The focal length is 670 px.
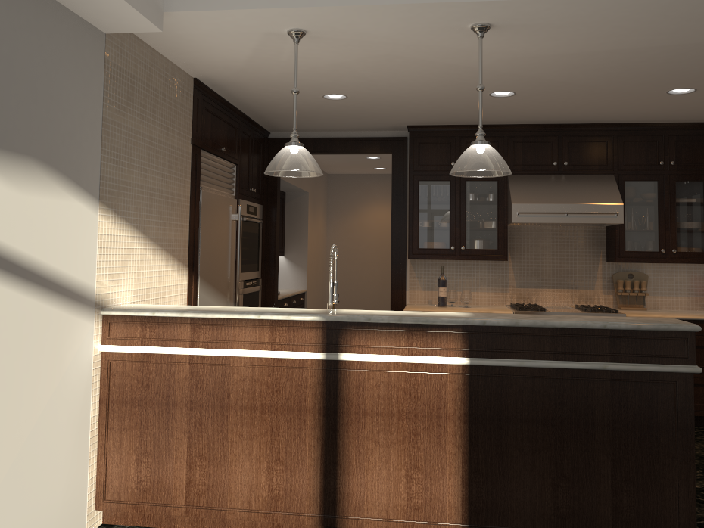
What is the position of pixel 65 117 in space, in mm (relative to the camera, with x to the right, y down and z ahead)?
(-1302, -664, 2979)

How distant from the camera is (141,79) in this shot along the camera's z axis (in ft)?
12.2

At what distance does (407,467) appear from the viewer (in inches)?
128

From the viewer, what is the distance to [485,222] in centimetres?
613

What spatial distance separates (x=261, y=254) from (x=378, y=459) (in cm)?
356

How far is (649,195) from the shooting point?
5.95 metres

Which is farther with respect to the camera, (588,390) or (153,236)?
(153,236)

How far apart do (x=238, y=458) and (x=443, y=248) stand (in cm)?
335

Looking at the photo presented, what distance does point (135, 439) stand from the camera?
340 cm

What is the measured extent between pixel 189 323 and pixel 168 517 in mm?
986

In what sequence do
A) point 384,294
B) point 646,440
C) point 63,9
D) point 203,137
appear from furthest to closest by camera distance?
point 384,294, point 203,137, point 646,440, point 63,9

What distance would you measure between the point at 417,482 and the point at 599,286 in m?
3.76

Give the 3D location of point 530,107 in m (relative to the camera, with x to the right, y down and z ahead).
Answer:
(1.45, -1.27, 5.37)

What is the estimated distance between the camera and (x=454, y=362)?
3178 mm

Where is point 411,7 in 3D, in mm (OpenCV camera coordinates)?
(290, -1249, 3164)

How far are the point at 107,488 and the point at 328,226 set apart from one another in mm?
7019

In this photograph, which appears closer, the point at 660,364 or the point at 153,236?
the point at 660,364

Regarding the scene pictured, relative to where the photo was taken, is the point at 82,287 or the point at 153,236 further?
the point at 153,236

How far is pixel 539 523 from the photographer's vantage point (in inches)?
125

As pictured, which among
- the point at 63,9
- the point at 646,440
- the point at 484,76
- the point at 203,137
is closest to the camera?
the point at 63,9

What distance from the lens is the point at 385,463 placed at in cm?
325

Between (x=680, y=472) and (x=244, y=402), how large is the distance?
2.02 m

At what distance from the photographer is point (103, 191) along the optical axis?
3.35m
